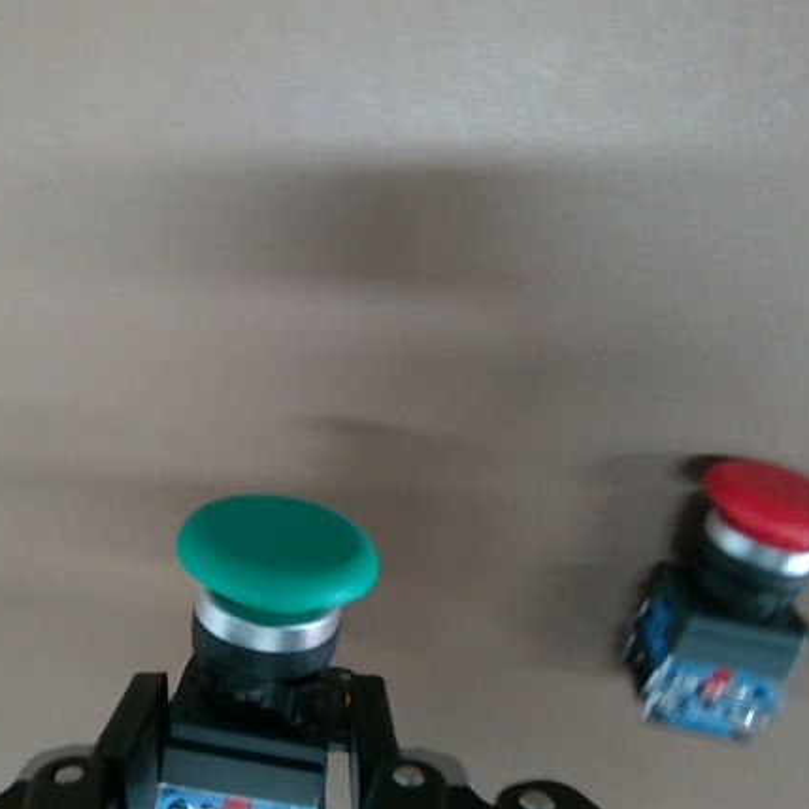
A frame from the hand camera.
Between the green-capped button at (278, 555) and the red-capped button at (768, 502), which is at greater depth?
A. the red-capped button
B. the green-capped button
A
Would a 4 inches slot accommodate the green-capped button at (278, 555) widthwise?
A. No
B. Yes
B
